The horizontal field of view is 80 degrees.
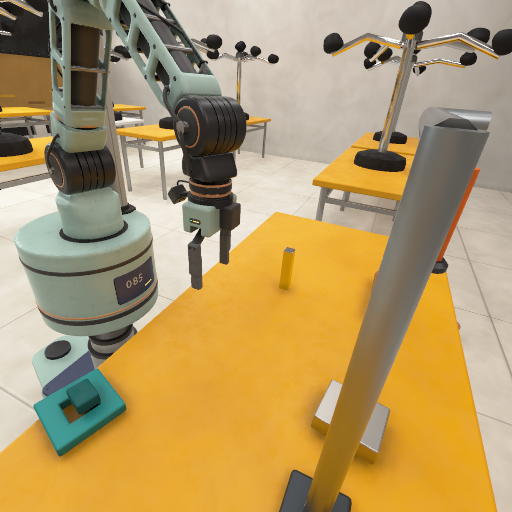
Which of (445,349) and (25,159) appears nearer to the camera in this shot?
(445,349)

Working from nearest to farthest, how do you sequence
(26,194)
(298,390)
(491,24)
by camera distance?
(298,390) → (26,194) → (491,24)

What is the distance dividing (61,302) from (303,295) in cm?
67.3

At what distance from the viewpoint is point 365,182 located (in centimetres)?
217.5

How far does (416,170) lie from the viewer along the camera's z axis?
0.633 ft

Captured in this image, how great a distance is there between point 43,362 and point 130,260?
0.838 metres

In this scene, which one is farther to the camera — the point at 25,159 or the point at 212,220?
the point at 25,159

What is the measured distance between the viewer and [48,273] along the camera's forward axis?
28.90 inches

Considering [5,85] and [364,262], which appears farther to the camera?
[5,85]

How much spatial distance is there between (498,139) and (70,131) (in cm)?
619.9

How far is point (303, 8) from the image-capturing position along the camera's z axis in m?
5.138

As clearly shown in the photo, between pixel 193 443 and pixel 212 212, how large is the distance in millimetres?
416

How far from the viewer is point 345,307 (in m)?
0.907

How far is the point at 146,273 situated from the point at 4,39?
7.764 m

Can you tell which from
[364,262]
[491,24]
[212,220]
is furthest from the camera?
[491,24]

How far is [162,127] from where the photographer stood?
3813 mm

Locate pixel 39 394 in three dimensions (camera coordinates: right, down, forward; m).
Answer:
(-0.999, 0.639, 1.390)

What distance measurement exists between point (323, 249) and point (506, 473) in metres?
1.175

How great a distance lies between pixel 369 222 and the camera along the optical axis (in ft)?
11.447

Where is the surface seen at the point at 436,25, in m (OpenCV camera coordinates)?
(2.729, -3.485, 4.555)

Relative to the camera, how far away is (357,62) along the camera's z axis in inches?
202.88

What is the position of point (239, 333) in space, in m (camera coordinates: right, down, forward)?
(-0.043, 0.202, 0.784)

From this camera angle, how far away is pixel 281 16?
5317 mm
